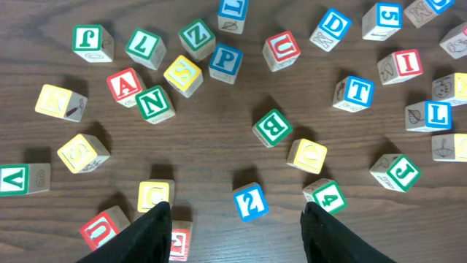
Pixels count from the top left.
Looking at the pale block at (60, 103), how wide is it (inches)? Just the number. -> 1.2
2.4 inches of clearance, enough for the yellow block at (182, 72)? (yes/no) -> Yes
Range to the pale block at (60, 103) (inches)? Just the number. -> 9.5
